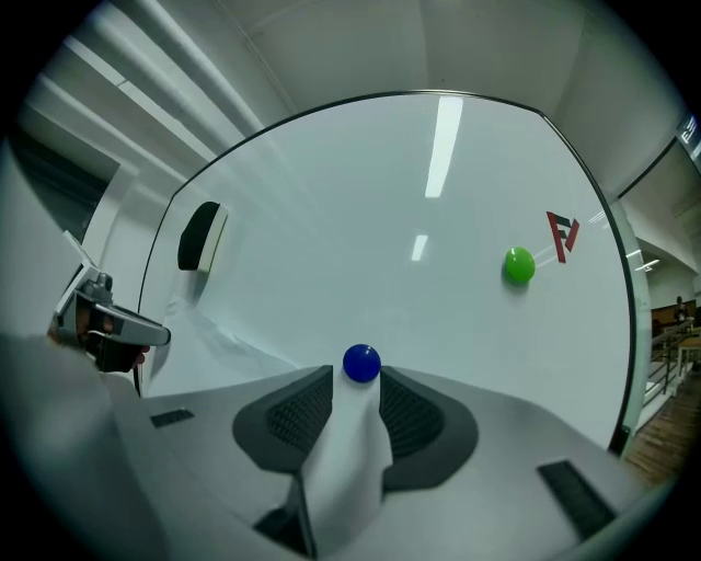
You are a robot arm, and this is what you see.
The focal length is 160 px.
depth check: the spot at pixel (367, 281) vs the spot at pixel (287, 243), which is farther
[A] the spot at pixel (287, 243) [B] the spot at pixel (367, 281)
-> A
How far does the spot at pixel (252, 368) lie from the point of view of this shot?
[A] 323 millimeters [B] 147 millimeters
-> B
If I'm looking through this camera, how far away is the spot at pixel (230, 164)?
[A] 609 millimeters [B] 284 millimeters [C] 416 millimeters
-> B
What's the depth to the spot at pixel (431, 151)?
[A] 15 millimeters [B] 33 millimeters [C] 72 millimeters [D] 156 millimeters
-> D
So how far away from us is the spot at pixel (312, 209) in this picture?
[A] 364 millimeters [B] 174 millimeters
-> B
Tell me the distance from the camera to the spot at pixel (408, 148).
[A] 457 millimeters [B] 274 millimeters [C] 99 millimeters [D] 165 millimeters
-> D
